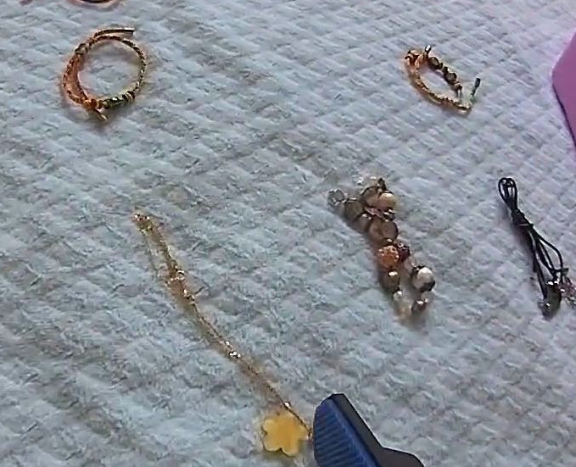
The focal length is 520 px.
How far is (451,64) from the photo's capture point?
38.4 cm

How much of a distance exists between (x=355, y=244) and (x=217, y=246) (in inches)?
2.89

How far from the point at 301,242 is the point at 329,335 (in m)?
0.05

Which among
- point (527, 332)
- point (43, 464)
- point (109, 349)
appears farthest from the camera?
point (527, 332)

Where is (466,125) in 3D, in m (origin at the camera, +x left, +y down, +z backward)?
(-0.129, -0.075, -0.350)

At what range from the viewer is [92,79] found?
10.84 inches

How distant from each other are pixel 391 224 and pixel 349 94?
0.10 m

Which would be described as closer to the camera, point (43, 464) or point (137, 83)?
point (43, 464)

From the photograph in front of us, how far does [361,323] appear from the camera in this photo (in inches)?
9.92

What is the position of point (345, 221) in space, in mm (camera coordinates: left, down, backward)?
(-31, -6, -279)

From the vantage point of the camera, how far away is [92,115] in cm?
26.2

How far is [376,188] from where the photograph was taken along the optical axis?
0.28 meters

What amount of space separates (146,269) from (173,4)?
19.0 centimetres

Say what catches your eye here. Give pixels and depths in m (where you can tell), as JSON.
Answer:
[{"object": "orange braided bracelet", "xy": [103, 74]}, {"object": "yellow flower pendant", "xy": [285, 433], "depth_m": 0.215}]

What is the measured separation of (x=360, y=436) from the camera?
10.2 centimetres

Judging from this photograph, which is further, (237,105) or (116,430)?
(237,105)

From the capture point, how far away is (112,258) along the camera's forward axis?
228 mm

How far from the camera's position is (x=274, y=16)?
340mm
